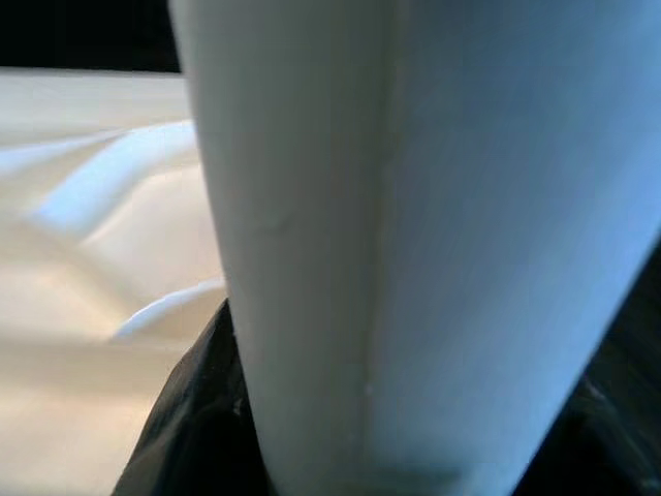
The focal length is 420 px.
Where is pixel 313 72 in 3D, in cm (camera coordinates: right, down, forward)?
(-0.2, -1.6, 3.9)

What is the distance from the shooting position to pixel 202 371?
0.061m

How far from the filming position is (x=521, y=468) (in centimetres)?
5.8

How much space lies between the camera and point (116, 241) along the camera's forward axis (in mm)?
208

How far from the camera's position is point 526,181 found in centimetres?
4.4

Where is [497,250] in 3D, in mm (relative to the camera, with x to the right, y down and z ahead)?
(18, 1, 47)

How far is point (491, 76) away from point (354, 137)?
0.014m

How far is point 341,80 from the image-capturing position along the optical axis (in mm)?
39

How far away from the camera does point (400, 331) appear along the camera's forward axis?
0.051 meters

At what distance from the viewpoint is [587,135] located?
0.142 ft

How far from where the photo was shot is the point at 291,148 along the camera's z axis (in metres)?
0.042

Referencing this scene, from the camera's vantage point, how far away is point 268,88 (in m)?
0.040

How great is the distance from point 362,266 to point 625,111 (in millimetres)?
32

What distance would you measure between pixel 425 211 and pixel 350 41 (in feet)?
0.060

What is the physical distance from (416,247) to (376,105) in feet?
0.052

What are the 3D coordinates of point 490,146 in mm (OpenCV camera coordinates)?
(16, -10, 42)
